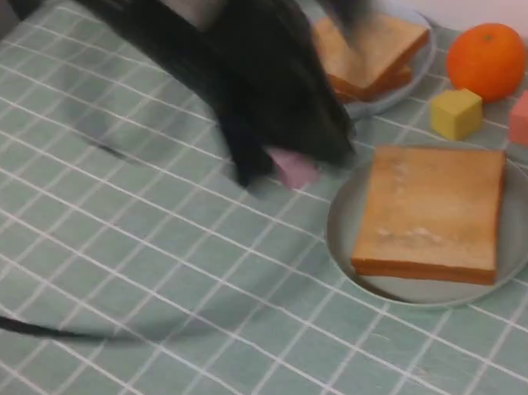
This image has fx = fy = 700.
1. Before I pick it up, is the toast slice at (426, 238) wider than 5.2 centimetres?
yes
